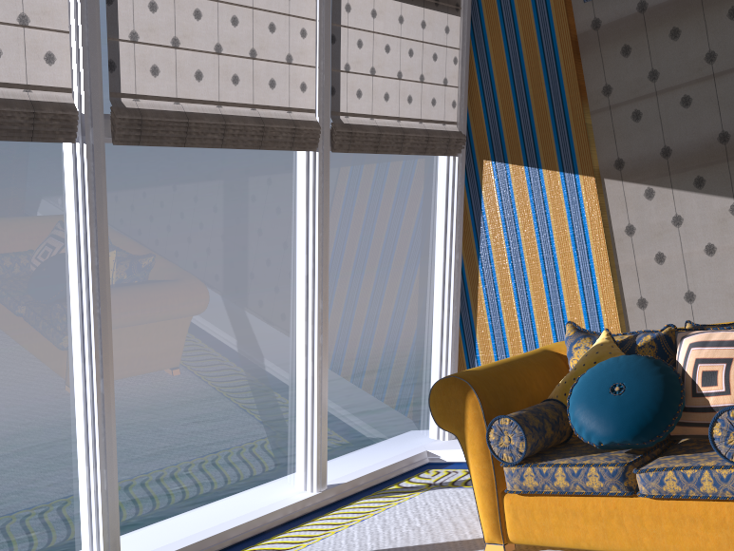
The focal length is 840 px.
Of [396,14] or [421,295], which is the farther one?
[421,295]

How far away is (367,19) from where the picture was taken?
5252mm

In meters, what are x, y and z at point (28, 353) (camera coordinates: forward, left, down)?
(24.56, 9.86, 2.29)

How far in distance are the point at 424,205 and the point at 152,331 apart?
11.1 metres

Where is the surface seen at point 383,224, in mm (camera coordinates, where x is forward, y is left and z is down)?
(31017, -592, -1852)

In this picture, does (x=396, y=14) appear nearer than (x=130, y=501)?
Yes

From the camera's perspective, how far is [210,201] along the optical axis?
28.3 metres

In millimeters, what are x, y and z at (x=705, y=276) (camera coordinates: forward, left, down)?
(5096, -2059, 9)

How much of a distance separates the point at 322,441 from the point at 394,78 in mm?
2364

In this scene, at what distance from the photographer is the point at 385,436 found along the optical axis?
101ft

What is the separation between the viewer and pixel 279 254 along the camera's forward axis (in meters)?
29.2

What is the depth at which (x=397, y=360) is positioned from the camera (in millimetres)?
31070

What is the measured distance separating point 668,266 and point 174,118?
10.2 feet

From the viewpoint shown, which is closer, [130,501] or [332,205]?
[130,501]

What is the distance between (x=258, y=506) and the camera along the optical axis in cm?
1121

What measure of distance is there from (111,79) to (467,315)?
3.22 meters

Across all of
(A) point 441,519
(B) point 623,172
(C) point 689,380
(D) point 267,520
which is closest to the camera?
(C) point 689,380

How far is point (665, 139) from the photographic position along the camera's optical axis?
5198mm

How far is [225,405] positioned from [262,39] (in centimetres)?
2431

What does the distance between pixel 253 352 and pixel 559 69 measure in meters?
23.8

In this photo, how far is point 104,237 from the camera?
400cm

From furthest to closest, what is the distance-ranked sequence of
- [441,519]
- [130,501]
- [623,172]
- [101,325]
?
1. [130,501]
2. [623,172]
3. [441,519]
4. [101,325]

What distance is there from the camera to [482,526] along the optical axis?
3742 millimetres
